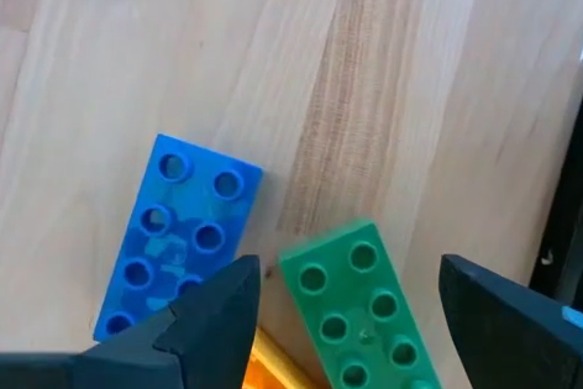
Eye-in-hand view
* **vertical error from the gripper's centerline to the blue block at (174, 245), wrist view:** Up: 0.5 centimeters
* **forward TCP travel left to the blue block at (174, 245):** 1.0 centimeters
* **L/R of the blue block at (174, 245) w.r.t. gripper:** Left
